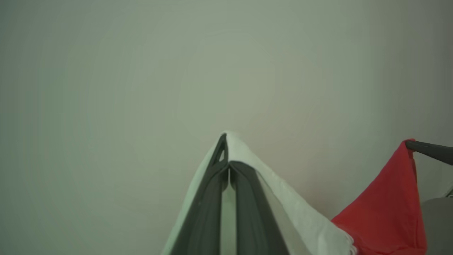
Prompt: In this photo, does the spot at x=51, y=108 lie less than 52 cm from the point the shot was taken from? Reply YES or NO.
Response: YES

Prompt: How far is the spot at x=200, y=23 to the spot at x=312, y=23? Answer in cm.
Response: From the spot at x=200, y=23 to the spot at x=312, y=23 it is 29.8 cm.

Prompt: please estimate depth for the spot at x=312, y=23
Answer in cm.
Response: Measured from the camera, the spot at x=312, y=23 is 43.9 cm away.

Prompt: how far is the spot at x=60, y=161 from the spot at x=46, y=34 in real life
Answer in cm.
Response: The spot at x=46, y=34 and the spot at x=60, y=161 are 20.0 cm apart.

